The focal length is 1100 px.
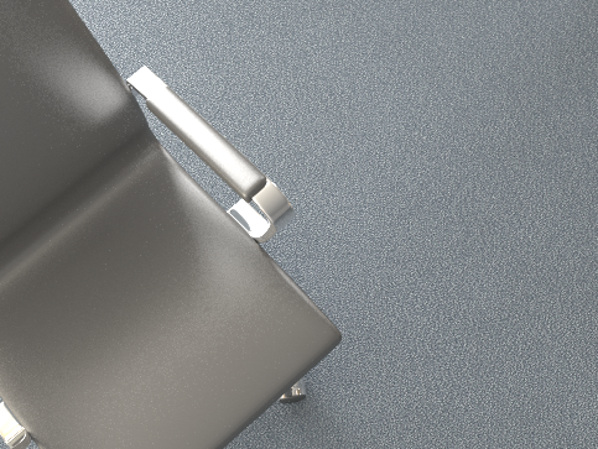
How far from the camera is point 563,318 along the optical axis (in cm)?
231

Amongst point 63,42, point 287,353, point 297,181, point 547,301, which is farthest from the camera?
point 297,181

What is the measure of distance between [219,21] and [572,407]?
1.22 metres

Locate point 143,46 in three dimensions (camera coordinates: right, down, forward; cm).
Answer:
(-37, -43, 266)

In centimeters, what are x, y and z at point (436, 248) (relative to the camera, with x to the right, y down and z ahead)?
(30, 5, 240)

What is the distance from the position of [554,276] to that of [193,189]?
0.85 metres

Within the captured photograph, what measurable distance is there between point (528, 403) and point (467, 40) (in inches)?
34.3

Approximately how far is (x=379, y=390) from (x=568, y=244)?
0.52 meters

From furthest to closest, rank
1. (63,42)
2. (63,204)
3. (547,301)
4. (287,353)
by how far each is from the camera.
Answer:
1. (547,301)
2. (63,204)
3. (287,353)
4. (63,42)

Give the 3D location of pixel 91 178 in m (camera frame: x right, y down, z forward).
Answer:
(-0.36, -0.08, 1.94)

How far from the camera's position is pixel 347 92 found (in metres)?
2.56

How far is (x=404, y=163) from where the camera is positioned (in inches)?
97.5

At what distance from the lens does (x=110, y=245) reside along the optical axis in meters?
1.95

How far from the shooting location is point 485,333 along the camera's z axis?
7.62ft

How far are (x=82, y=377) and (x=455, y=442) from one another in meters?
0.82

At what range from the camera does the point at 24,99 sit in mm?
1684

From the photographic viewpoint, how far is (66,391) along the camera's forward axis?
183 cm

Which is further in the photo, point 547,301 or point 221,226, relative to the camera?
point 547,301

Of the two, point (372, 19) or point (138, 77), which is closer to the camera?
point (138, 77)

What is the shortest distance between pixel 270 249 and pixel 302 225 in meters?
0.09

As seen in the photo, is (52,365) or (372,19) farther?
(372,19)

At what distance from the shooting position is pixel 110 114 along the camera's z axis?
5.91ft

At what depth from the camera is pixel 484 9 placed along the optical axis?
259 cm
